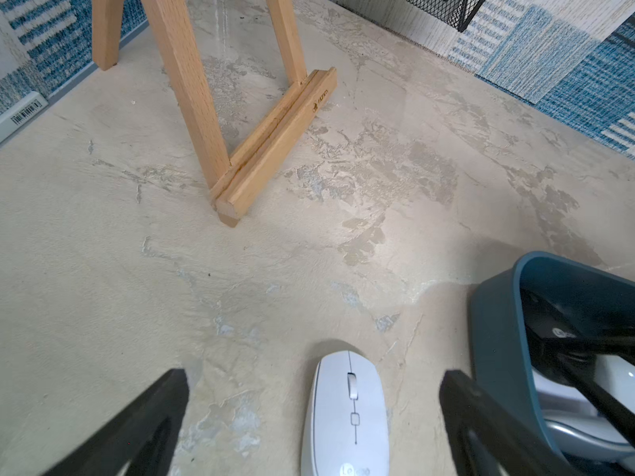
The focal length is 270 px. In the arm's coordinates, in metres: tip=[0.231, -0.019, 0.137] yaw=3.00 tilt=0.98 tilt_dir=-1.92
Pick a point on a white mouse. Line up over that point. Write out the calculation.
White mouse: pixel (347, 422)
Spot straight below the gripper: (271, 380)
Error right in the picture ≈ 0.048 m
Error up in the picture ≈ -0.023 m
Picture right, in the arm's axes = (cos(yaw), sin(yaw)) = (cos(3.00), sin(3.00)) = (-0.990, 0.141)
Picture up, in the arm's axes = (-sin(yaw), cos(yaw)) = (-0.141, -0.990)
Move = error right × picture right + error up × picture up = 0.048 × (-0.990, 0.141) + (-0.023) × (-0.141, -0.990) = (-0.044, 0.030) m
New position = tip + move = (0.231, -0.019) + (-0.044, 0.030) = (0.187, 0.011) m
Length of the move = √((-0.044)² + 0.030²) = 0.053 m
Lined up before moving (within 0.02 m)? 0.053 ≥ 0.02, so no
